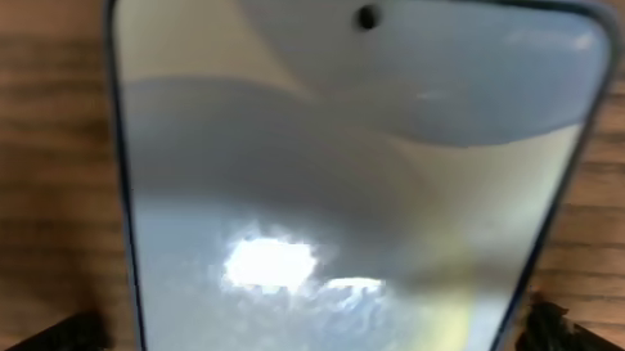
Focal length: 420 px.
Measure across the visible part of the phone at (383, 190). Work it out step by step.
True size ≈ 8.4 cm
Opposite edges: (122, 190), (563, 190)
Apparent size = 563 − 122 = 441 px
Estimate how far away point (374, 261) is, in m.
0.086
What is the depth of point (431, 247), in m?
0.085
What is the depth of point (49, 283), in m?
0.091
